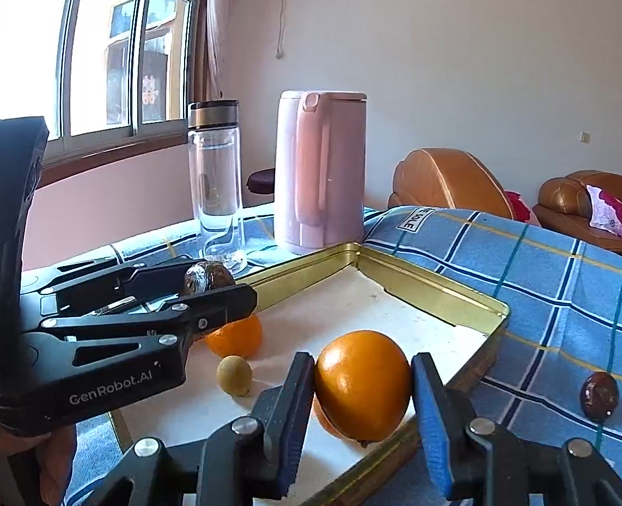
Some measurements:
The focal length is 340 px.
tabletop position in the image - (602, 304)
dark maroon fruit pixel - (600, 395)
